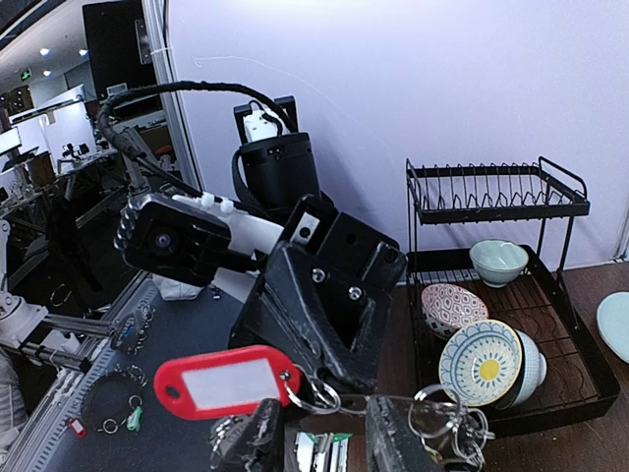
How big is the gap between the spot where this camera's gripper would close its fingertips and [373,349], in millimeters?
39

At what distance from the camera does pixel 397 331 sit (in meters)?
0.55

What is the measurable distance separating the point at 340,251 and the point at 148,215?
0.320 ft

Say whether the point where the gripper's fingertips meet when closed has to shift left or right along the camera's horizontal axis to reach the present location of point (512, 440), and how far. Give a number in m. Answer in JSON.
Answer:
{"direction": "right", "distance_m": 0.256}

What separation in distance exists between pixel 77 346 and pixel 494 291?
0.91m

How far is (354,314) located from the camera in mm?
159

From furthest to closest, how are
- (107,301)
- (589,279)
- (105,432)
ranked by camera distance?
(107,301) → (589,279) → (105,432)

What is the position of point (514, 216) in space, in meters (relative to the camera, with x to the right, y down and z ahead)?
(0.259, -0.022, 0.390)

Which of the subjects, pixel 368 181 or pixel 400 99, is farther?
pixel 368 181

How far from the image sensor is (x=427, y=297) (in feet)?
1.66

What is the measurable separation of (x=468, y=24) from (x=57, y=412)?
103.6 centimetres

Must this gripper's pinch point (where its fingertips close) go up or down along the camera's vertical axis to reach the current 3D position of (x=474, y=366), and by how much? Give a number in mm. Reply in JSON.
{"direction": "down", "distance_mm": 137}

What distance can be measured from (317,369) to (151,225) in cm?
9.4

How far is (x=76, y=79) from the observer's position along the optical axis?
331.0 cm

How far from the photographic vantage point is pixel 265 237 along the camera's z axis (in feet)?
0.61

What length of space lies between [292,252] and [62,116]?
4.26 m

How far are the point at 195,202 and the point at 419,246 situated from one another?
59.2 cm

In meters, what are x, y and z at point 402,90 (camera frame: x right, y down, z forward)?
(0.147, -0.250, 0.539)

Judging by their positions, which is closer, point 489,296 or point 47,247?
point 489,296

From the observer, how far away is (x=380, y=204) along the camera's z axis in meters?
0.65

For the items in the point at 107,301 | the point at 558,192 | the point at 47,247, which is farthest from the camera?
the point at 107,301

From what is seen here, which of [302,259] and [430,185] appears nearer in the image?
[302,259]

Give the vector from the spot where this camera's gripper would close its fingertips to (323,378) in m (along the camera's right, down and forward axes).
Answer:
(0.000, -0.006, 0.014)

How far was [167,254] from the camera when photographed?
14.6cm

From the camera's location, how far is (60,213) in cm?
161.7

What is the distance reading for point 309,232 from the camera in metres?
0.18

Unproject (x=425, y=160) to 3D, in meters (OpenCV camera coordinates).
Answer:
(0.199, -0.135, 0.593)
